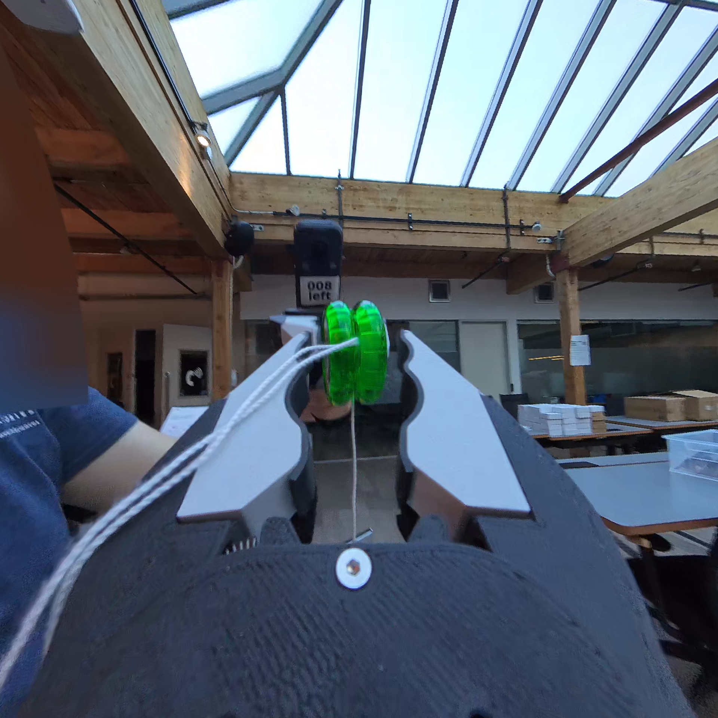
**What's the length of the vector from the spot at pixel <266, 516> to the spot at pixel <338, 693>? Measure in centimeters. Roughly is fine. Return JSON.**
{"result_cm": 3}

**please estimate depth for the spot at pixel <527, 183>
Measure in centimeters. Roughly is fine. Return JSON.**
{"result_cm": 459}

**Tell me the distance from the viewpoint to the spot at pixel <266, 516>. Measure in centimeters. Roughly is fine. Return JSON.**
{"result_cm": 7}

**Work out how far the spot at pixel <545, 536> is from the camera's viewpoint. Measure in centimeters. Roughly is fine. Return JSON.**
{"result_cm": 6}

**Is the spot at pixel <580, 371> at less than 300 cm from the camera? Return JSON.**
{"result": false}

